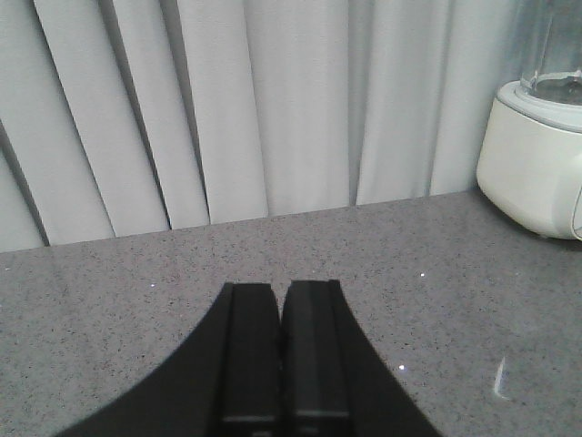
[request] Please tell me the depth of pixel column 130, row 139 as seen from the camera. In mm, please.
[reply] 609 millimetres
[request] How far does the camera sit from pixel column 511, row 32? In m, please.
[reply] 0.599 metres
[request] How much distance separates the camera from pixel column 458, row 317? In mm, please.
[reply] 512 millimetres
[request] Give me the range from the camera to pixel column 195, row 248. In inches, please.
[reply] 25.7 inches
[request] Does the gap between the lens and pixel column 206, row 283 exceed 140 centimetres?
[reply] no
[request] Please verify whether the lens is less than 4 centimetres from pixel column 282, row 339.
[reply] no
